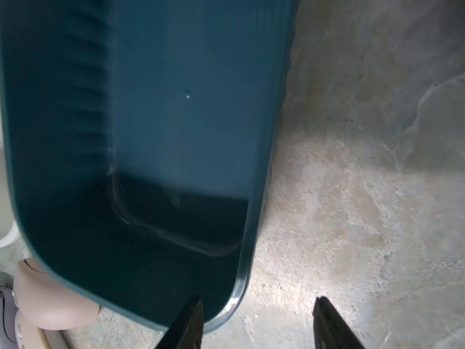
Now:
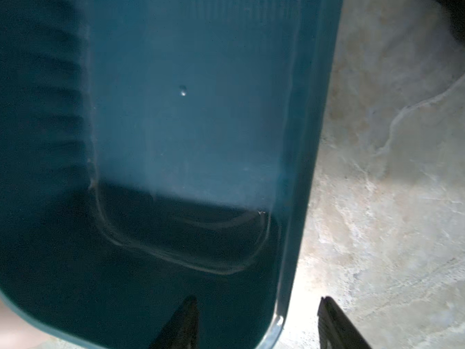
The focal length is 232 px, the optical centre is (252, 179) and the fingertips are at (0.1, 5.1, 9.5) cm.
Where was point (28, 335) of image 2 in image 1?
[77, 313]
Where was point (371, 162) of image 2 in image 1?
[399, 142]
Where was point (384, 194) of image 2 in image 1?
[414, 173]
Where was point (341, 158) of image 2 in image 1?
[368, 139]
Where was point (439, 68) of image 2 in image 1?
out of view
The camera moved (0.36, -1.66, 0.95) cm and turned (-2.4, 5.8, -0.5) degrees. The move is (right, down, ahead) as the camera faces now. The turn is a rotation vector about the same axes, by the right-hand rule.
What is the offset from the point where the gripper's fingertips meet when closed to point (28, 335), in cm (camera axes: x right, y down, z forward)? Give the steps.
Match in image 1: (77, 313)
Lens distortion: small
Without the rotation = (77, 313) rotated by (2.4, -5.8, 0.5) degrees = (41, 310)
Disparity in y = 310 - 335 = -25 px
Pixels from centre = 310 - 179 = 131 px
Depth = (focal length * move down - pixels from centre * move ahead) / disparity = (232 * (-1.66) - 131 * 0.95) / (-25) = (-385.12 - 124.45) / (-25) = -509.57 / (-25) = 20.4 cm
Right of the camera: about -19.8 cm
Down from the camera: about 12.8 cm
From the fingertips = (right, down, depth) - fingertips = (-19.8, 12.8, 20.4) - (0.1, 5.1, 9.5) = (-19.9, 7.7, 10.9) cm
Is that point where the fingertips would close? no
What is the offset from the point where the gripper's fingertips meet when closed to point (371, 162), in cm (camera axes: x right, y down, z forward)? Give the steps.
Match in image 1: (399, 142)
Lens distortion: small
Without the rotation = (399, 142) rotated by (2.4, -5.8, 0.5) degrees = (369, 135)
Disparity in y = 135 - 162 = -27 px
Pixels from centre = 135 - 179 = -44 px
Depth = (focal length * move down - pixels from centre * move ahead) / disparity = (232 * (-1.66) - (-44) * 0.95) / (-27) = (-385.12 - (-41.8)) / (-27) = -343.32 / (-27) = 12.7 cm
Right of the camera = (x - centre x) * depth / focal length = (371 - 252) * 12.7 / 232 = 6.5 cm
Down from the camera = (y - centre y) * depth / focal length = (162 - 179) * 12.7 / 232 = -0.9 cm
From the fingertips = (right, down, depth) - fingertips = (6.5, -0.9, 12.7) - (0.1, 5.1, 9.5) = (6.4, -6.0, 3.2) cm
Is that point where the fingertips would close? no
